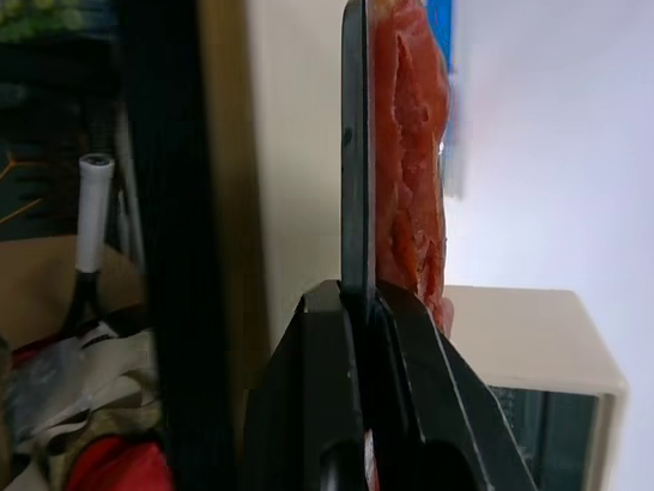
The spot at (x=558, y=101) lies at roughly 32.4 in from the camera.
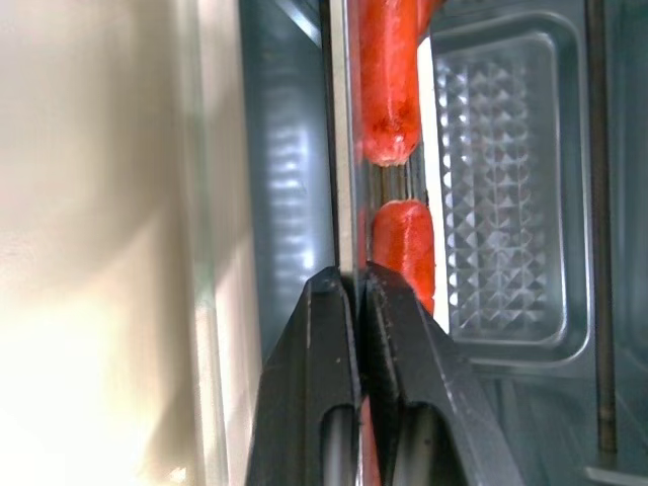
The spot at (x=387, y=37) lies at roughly 3.8 in from the camera.
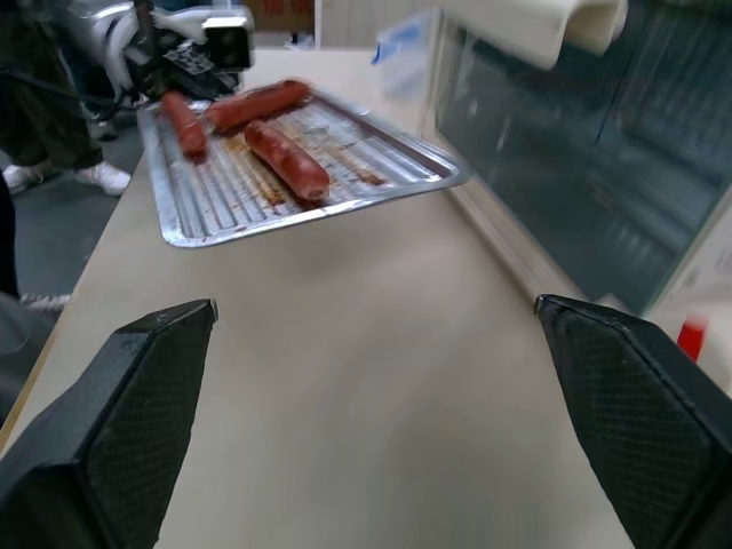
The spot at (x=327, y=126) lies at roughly 12.3 in from the camera.
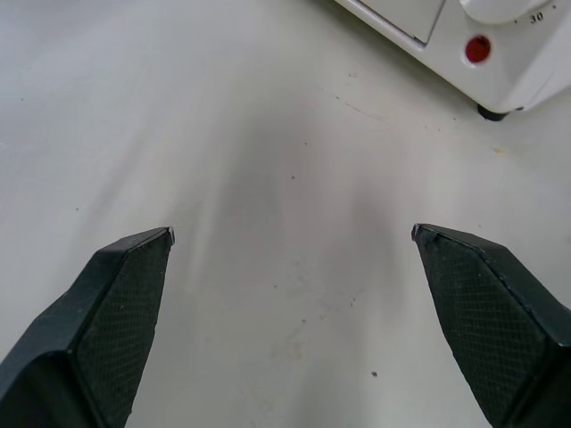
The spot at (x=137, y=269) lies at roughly 3.0 in from the camera.
